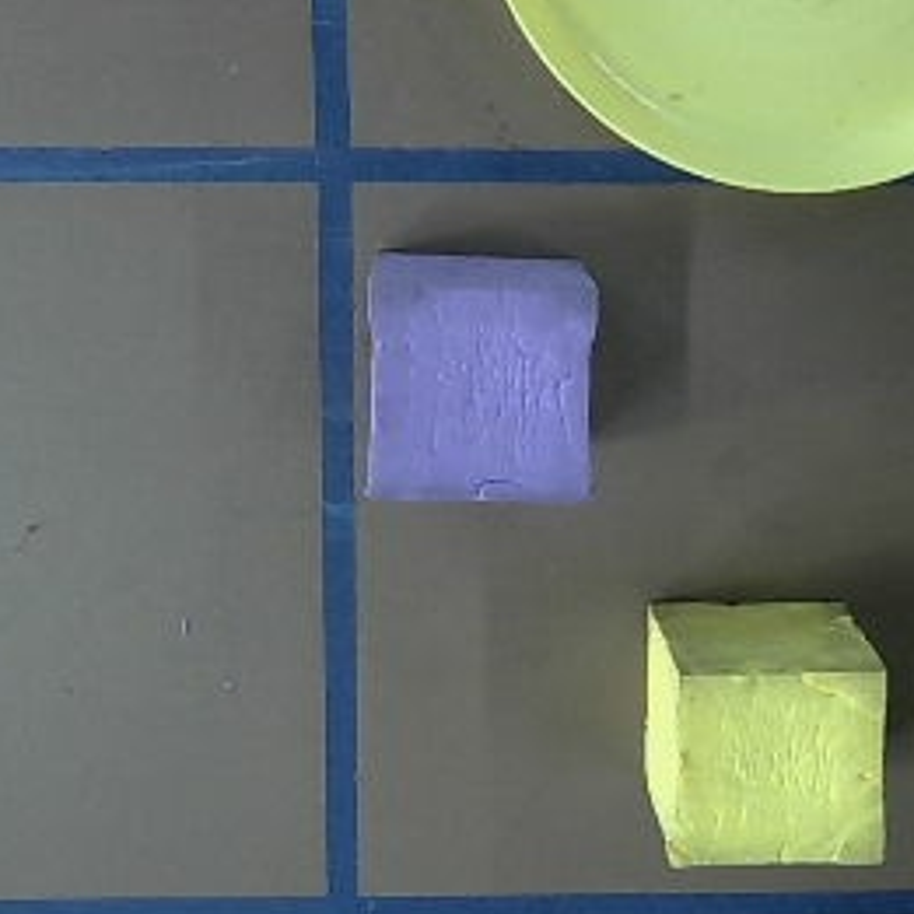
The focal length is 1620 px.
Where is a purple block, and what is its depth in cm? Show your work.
Pixel: (478, 337)
Edges: (478, 497), (484, 259)
Size in pixels = √((484 - 478)² + (497 - 259)²) = 238 px
Physical size ≈ 6.6 cm
Distance from the camera = focal length × physical size / size in pixels = 1620 × 6.6 / 238 = 44.9 cm
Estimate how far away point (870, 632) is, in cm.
51.0
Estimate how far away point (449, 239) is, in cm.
47.6
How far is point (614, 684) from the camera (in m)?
0.51
